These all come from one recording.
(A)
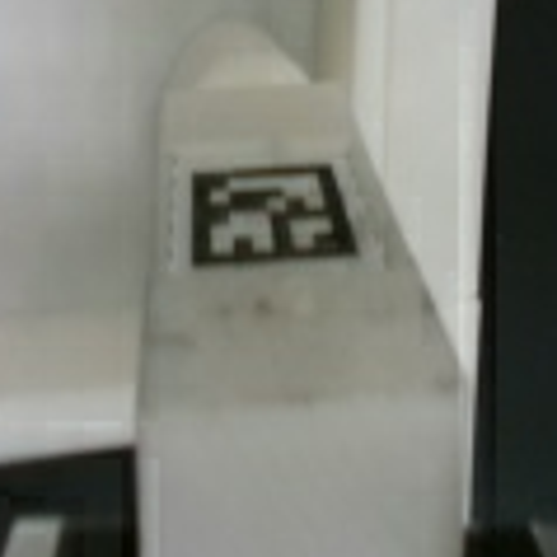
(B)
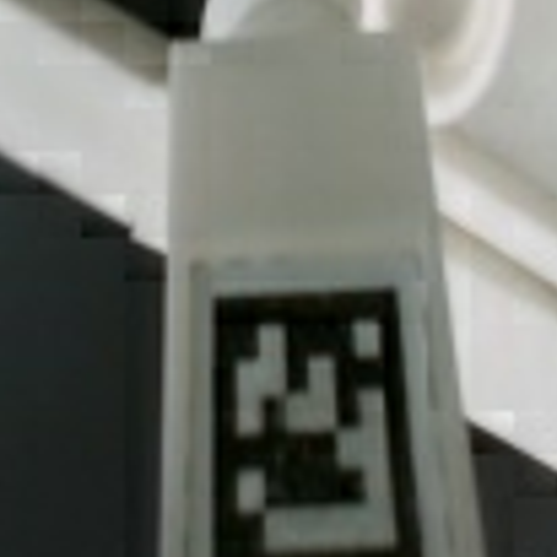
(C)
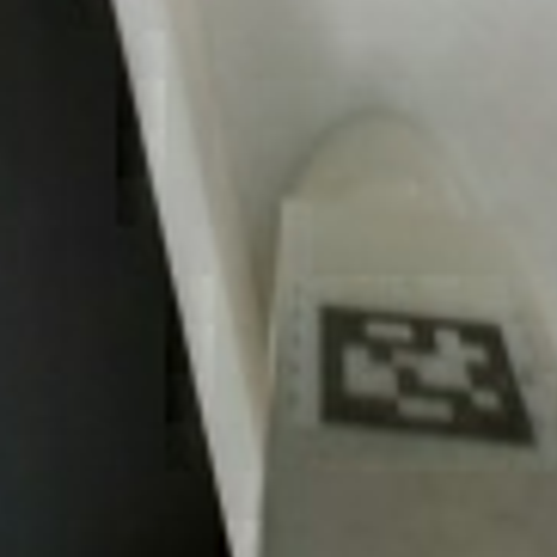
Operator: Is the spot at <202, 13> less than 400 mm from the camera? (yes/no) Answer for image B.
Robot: Yes.
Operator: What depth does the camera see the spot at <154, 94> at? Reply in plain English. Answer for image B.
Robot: The spot at <154, 94> sits about 199 mm away.
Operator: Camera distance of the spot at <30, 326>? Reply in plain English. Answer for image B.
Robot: 244 mm, roughly.
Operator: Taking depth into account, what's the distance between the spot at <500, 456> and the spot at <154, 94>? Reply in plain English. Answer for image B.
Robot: Somewhere around 112 mm.
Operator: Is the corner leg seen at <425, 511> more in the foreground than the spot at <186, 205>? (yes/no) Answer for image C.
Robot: Yes.
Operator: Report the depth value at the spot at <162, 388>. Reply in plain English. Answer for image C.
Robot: I'd say 167 mm.
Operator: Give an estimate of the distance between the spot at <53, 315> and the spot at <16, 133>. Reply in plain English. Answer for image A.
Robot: That's roughly 23 mm.
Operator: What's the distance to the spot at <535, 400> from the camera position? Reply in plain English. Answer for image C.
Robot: Depth: 96 mm.
